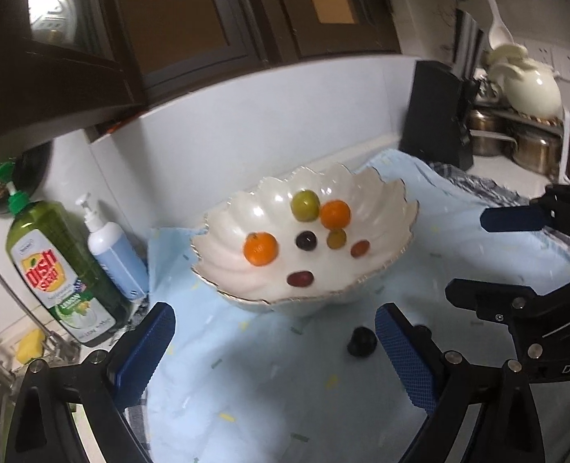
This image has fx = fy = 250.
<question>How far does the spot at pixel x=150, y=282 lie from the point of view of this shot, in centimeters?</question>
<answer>34.4</answer>
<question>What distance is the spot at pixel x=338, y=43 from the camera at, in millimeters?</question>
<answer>450</answer>
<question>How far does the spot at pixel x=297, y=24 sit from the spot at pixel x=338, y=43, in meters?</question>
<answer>0.111</answer>
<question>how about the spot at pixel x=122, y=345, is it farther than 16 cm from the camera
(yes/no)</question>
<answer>No</answer>
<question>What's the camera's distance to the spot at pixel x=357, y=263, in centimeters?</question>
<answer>29.3</answer>
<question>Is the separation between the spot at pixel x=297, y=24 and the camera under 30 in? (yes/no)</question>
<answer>Yes</answer>
